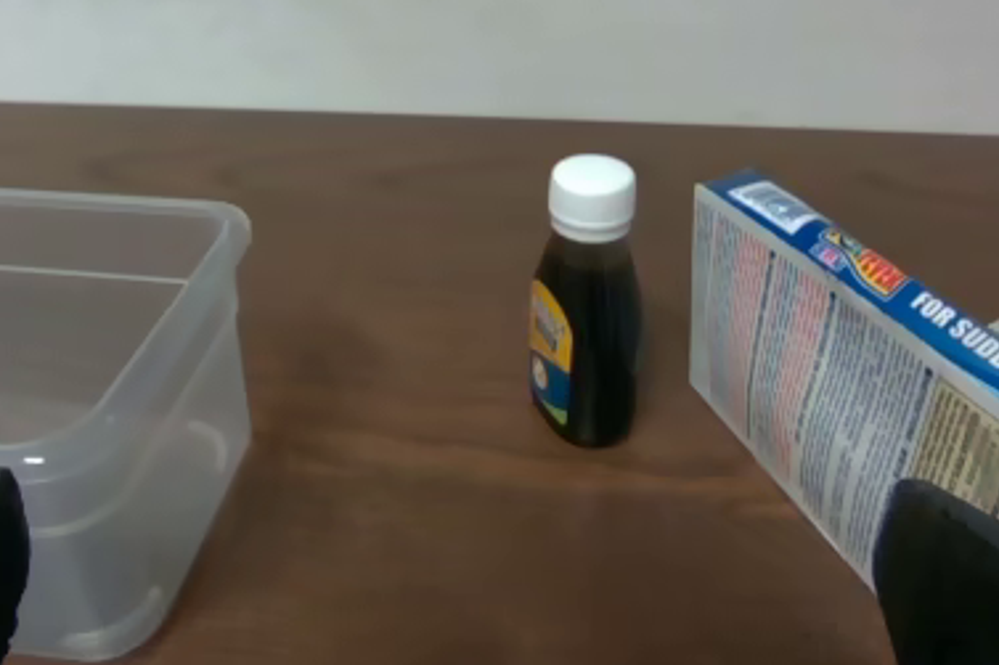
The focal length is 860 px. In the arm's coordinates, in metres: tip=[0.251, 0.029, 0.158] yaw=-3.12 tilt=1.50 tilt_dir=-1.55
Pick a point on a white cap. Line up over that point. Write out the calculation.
White cap: at (592, 197)
Spot straight below the gripper: below the image
Gap right in the image: about 0.043 m
Gap up in the image: about 0.193 m
Image right, in the arm's axes = (cos(yaw), sin(yaw)) = (cos(-3.12), sin(-3.12)) = (-1.000, -0.022)
Image up, in the arm's axes = (-sin(yaw), cos(yaw)) = (0.022, -1.000)
Move = gap right * image right + gap up * image up = 0.043 * (-1.000, -0.022) + 0.193 * (0.022, -1.000) = (-0.039, -0.194) m
Target = tip + move = (0.251, 0.029) + (-0.039, -0.194) = (0.212, -0.165) m
Distance to move = sqrt((-0.039)^2 + (-0.194)^2) = 0.198 m
Lined up before the move (within 0.02 m)? 0.198 >= 0.02, so no
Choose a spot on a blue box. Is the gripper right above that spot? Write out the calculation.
Blue box: at (936, 417)
Spot straight below the gripper: below the image
Gap right in the image: about 0.123 m
Gap up in the image: about 0.109 m
Image right, in the arm's axes = (cos(yaw), sin(yaw)) = (cos(-3.12), sin(-3.12)) = (-1.000, -0.022)
Image up, in the arm's axes = (-sin(yaw), cos(yaw)) = (0.022, -1.000)
Move = gap right * image right + gap up * image up = 0.123 * (-1.000, -0.022) + 0.109 * (0.022, -1.000) = (-0.121, -0.112) m
Target = tip + move = (0.251, 0.029) + (-0.121, -0.112) = (0.130, -0.083) m
Distance to move = sqrt((-0.121)^2 + (-0.112)^2) = 0.165 m
Lined up (within 0.02 m)? 0.165 >= 0.02, so no
